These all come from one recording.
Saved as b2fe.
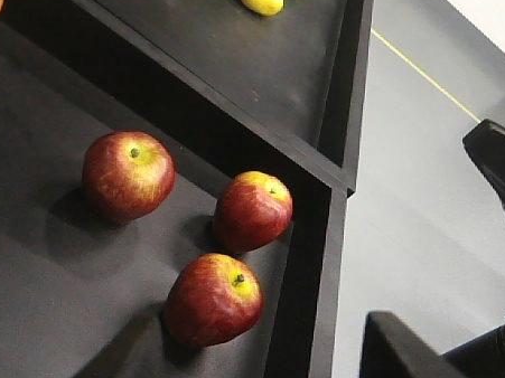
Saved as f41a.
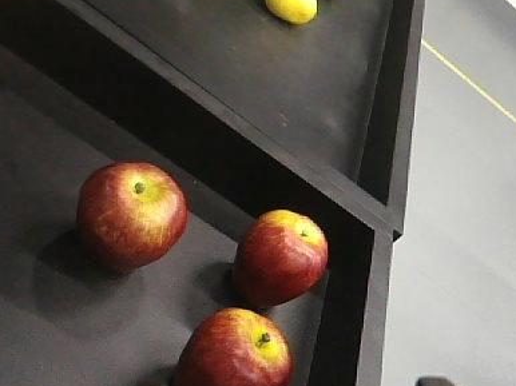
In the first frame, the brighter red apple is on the left.
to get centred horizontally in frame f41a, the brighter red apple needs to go right.
